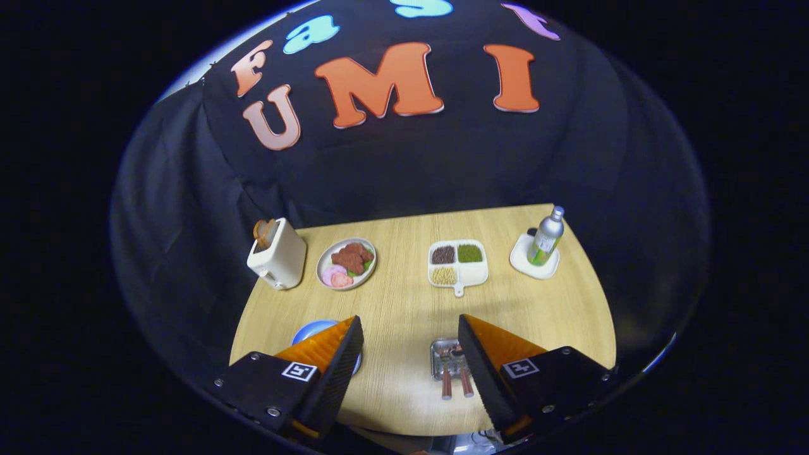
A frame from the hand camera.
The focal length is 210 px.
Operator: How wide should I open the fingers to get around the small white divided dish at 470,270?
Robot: 15.8 centimeters
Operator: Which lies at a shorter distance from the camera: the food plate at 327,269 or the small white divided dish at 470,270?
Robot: The small white divided dish
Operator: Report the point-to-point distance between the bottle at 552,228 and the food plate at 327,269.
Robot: 62.0 centimeters
